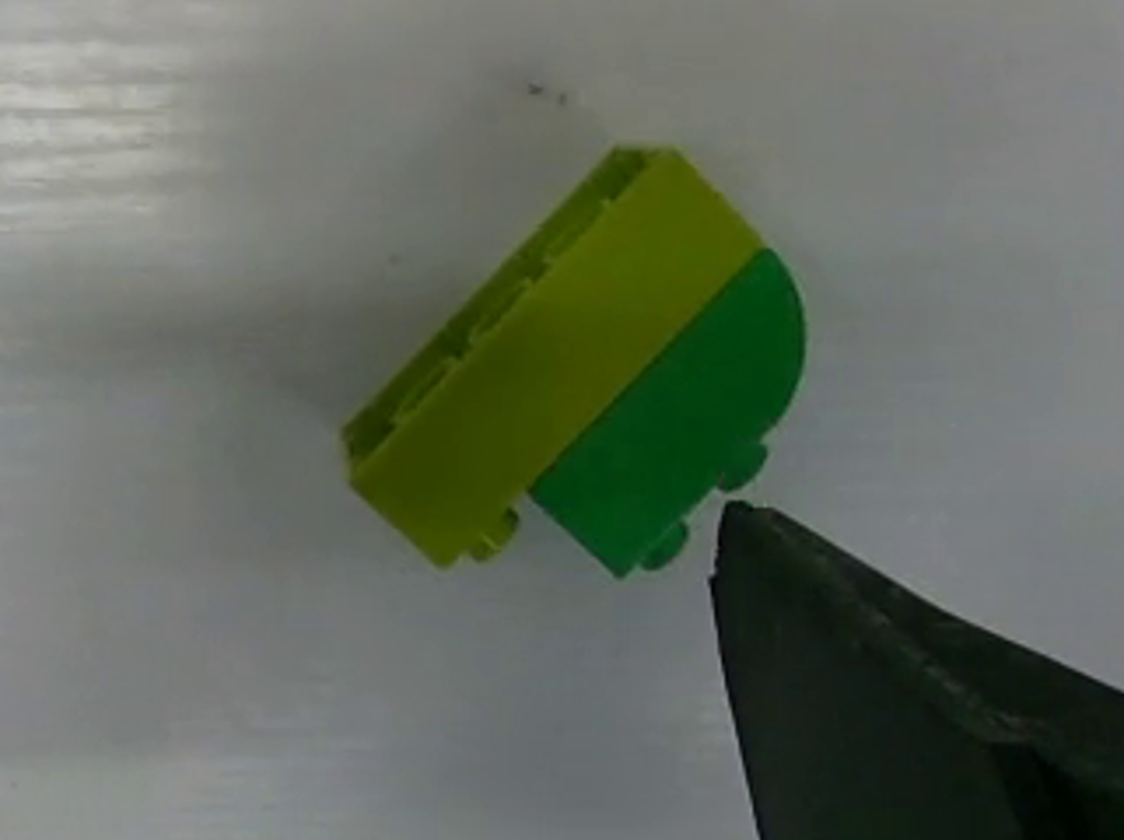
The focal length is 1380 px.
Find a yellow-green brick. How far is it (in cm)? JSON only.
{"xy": [618, 271], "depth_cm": 18.7}
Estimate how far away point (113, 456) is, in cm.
21.6
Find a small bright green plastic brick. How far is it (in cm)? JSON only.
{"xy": [681, 432], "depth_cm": 19.1}
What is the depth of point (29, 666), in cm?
22.1
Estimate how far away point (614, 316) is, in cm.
18.8
